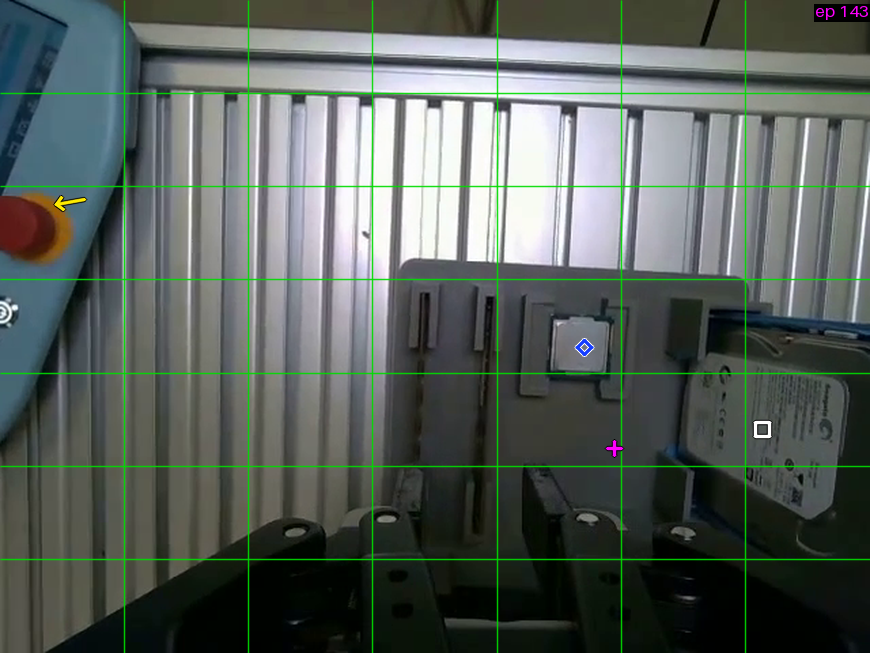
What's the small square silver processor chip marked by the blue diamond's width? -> Approximately 0.033 m.
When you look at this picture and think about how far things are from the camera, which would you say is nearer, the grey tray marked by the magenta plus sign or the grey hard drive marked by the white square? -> The grey hard drive.
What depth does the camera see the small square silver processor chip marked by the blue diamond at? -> Approximately 0.305 m.
